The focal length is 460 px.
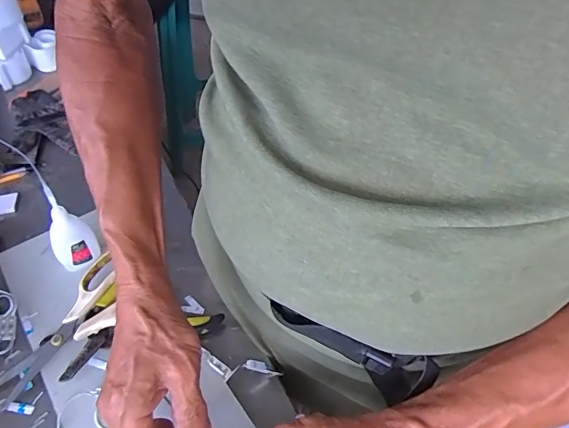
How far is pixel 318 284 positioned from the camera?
0.272 metres

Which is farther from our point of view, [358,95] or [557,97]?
[358,95]

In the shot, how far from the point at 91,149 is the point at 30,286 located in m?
0.220

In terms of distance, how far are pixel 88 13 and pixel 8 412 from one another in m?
0.349

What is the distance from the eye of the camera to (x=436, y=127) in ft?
0.776

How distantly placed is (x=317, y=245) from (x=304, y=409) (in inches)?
9.84

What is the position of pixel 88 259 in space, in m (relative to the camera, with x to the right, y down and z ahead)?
(-0.218, 0.051, 0.496)

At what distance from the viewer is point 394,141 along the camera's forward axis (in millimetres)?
245

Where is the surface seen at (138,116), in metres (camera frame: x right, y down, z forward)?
(-0.118, -0.079, 0.367)

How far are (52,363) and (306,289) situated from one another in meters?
0.285

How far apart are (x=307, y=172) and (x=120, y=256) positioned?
0.522 ft

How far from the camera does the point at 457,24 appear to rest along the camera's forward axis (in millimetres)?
176

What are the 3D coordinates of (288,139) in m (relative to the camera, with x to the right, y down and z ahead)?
(0.002, -0.041, 0.255)

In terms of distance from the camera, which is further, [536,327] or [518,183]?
[536,327]

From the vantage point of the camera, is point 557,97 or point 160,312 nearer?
point 557,97

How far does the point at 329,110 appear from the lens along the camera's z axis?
0.827 feet

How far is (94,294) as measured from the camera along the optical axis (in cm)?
45.2

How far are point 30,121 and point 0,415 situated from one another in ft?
1.502

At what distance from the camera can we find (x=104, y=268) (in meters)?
0.478

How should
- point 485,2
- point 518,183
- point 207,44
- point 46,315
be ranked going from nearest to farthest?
point 485,2
point 518,183
point 46,315
point 207,44

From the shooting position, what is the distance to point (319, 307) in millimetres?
281

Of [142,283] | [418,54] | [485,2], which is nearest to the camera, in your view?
[485,2]

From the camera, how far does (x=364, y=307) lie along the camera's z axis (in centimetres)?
26.6
